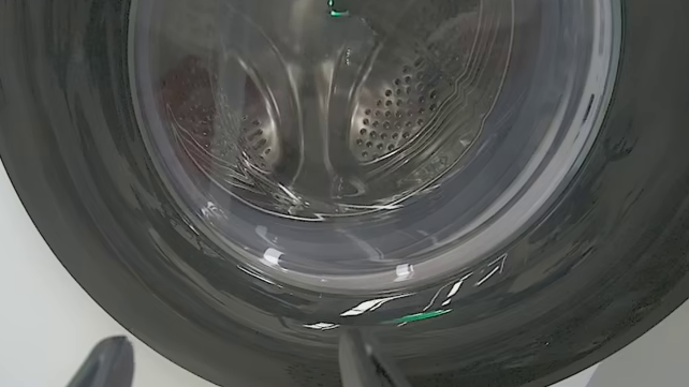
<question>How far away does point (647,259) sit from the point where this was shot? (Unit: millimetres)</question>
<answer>367 millimetres from the camera.</answer>
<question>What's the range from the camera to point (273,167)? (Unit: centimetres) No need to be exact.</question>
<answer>The camera is 41 centimetres from point (273,167).</answer>
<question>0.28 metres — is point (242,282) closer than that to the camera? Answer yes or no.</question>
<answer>no</answer>
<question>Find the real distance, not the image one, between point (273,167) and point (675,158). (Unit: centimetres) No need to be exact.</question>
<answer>Around 26 centimetres, point to point.</answer>
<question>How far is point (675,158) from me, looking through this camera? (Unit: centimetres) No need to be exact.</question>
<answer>Roughly 36 centimetres.</answer>
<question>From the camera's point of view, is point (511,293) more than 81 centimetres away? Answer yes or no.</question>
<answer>no</answer>
